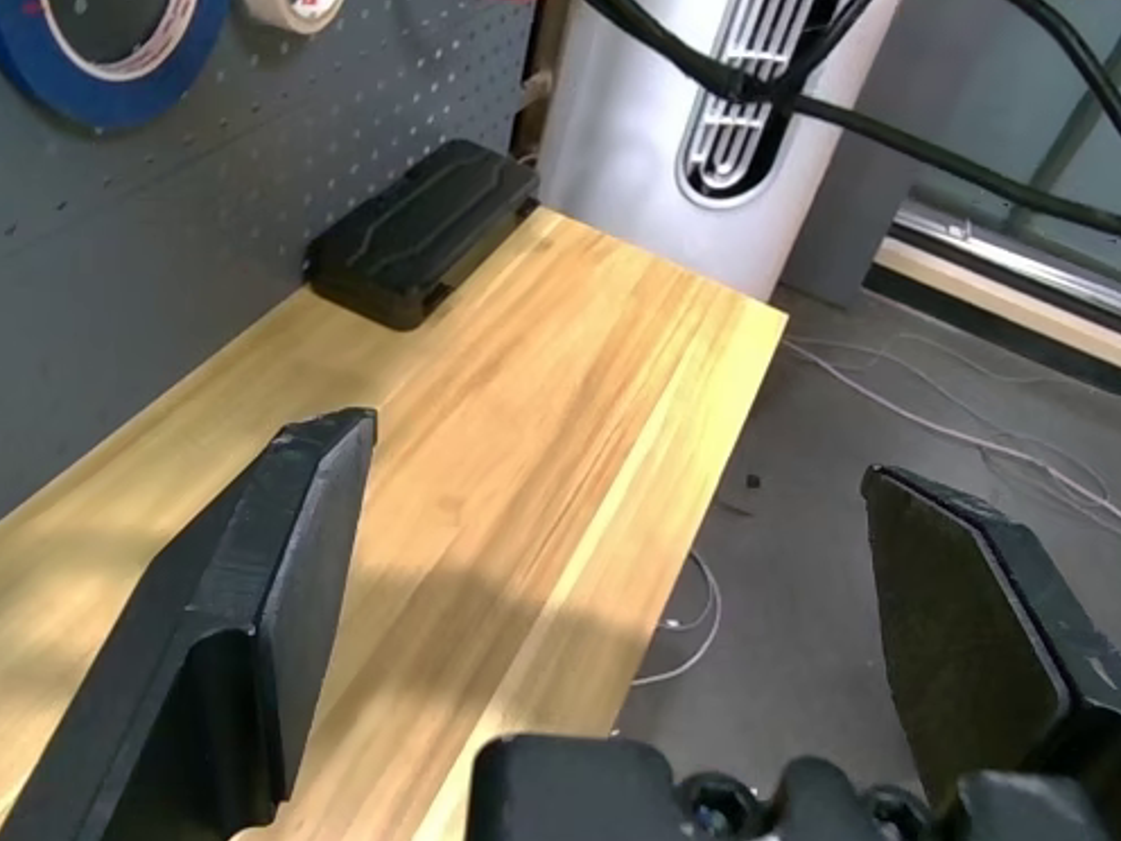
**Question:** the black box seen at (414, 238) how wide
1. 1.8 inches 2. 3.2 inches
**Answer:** 2.

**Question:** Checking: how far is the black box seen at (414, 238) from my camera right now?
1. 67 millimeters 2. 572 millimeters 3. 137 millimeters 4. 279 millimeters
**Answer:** 2.

